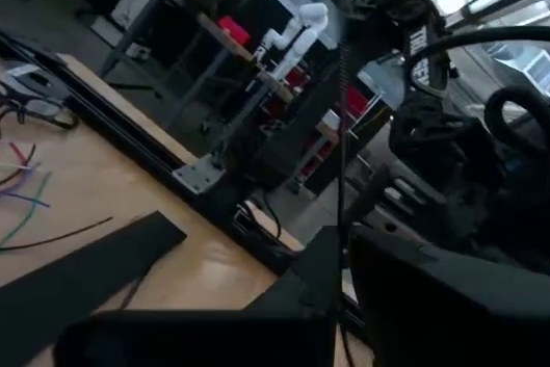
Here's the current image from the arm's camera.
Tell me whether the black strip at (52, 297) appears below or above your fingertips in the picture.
Below
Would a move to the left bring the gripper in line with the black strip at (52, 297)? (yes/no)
Yes
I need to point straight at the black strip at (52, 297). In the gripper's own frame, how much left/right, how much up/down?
20.1 cm left, then 10.4 cm down
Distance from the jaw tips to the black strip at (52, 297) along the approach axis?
9.9 cm
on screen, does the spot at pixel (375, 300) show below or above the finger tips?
Below
